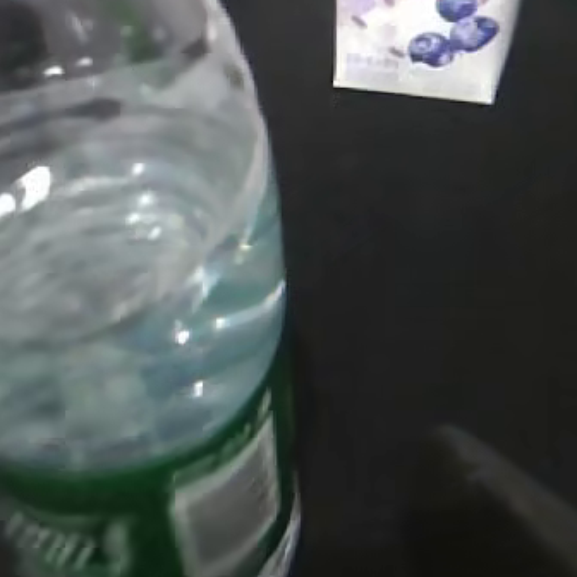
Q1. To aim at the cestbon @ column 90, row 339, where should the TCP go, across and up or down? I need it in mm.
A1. left: 10mm and up: 29mm

